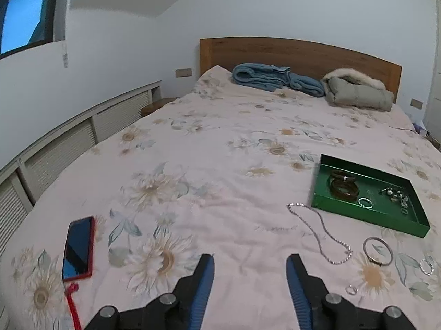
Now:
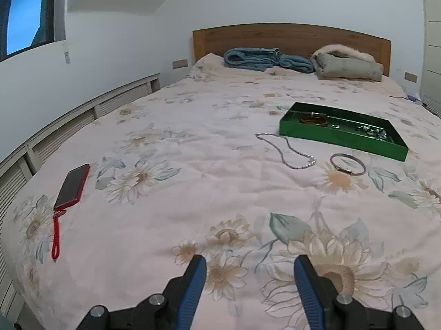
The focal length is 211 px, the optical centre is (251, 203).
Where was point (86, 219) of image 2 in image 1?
hidden
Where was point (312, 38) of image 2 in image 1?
[322, 58]
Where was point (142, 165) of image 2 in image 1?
[163, 237]
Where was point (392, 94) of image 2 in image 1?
[400, 126]
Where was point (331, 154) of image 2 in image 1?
[363, 238]
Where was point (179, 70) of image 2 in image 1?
[182, 79]
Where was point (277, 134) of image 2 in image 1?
[310, 205]
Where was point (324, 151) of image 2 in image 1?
[357, 235]
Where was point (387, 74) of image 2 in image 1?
[395, 101]
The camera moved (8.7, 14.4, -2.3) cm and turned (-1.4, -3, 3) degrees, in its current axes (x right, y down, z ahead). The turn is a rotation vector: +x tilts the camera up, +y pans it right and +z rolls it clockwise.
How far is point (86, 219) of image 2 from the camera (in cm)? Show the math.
Same point in image 1: hidden, so can't triangulate
Depth ≈ 28.3 cm
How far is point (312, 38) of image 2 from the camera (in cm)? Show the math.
Same point in image 1: (322, 58)
Lens distortion: too large to triangulate
Depth ≈ 137.4 cm
